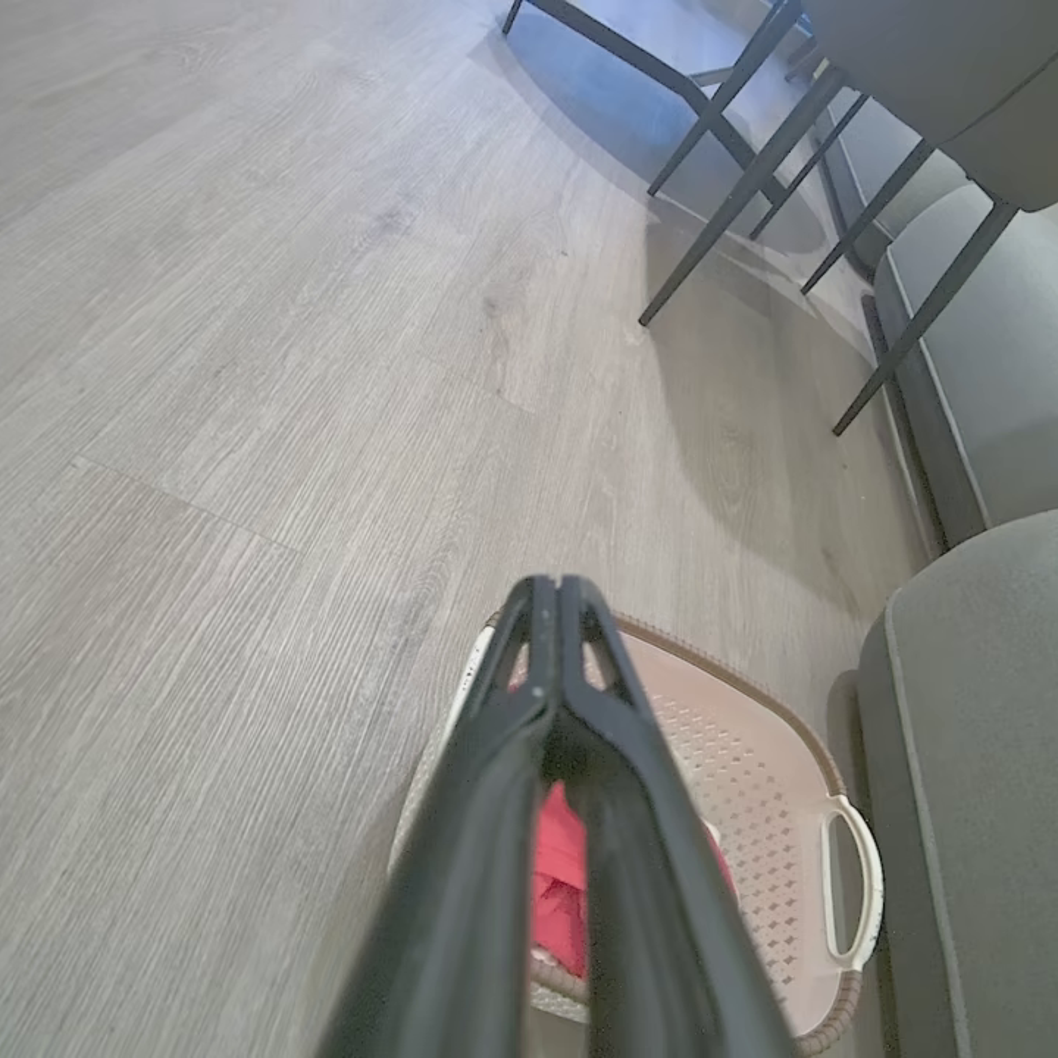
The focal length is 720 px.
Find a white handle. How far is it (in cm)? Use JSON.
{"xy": [835, 810], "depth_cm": 50.3}
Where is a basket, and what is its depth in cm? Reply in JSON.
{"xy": [757, 766], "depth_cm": 55.5}
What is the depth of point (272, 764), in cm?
48.5
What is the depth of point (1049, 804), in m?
0.505
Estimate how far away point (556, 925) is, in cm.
43.7
